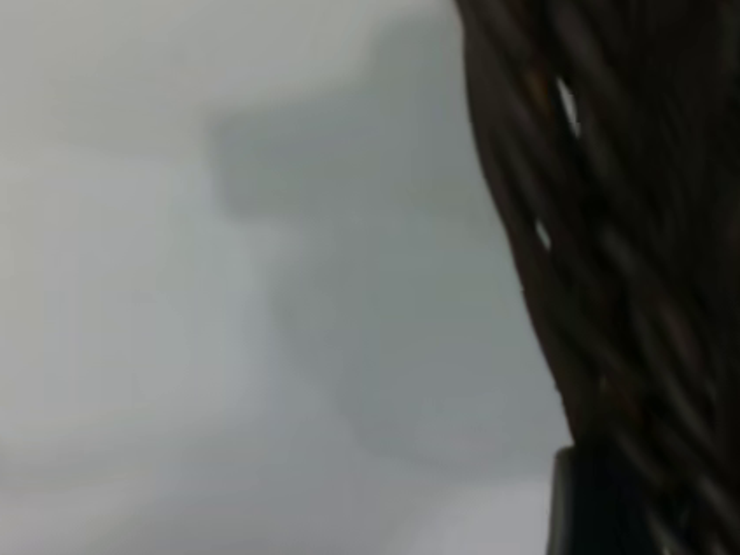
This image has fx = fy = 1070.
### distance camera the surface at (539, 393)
Close to 224 mm.

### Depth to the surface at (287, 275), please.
Its depth is about 219 mm.

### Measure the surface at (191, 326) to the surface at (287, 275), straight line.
That's roughly 24 mm.

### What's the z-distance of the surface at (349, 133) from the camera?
Somewhere near 207 mm.

